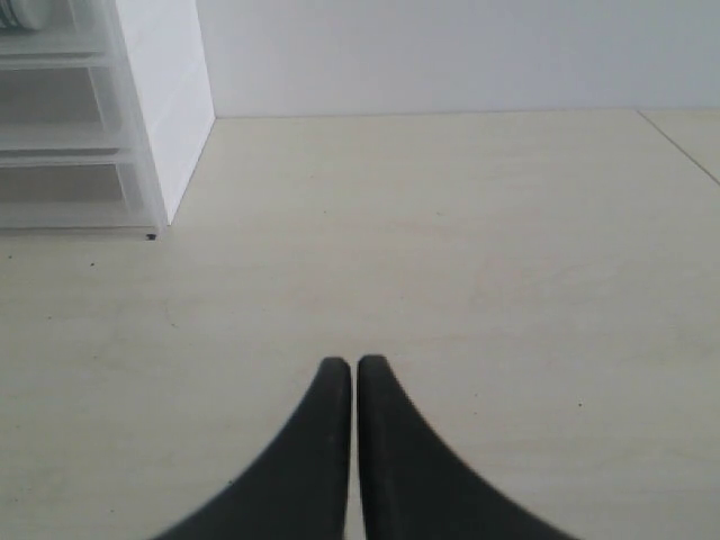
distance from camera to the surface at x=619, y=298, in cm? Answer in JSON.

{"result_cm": 40.1}

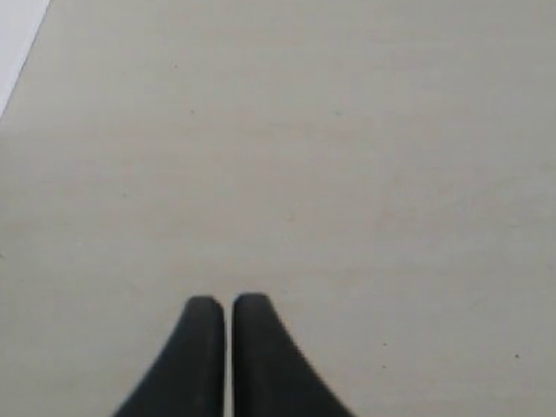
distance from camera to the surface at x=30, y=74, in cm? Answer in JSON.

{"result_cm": 53.3}

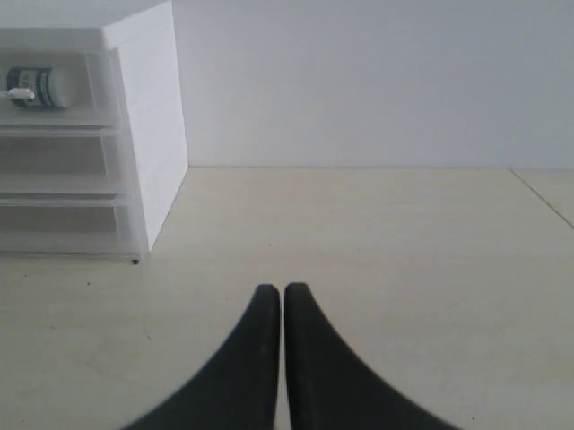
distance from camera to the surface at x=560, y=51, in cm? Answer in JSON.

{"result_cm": 62.3}

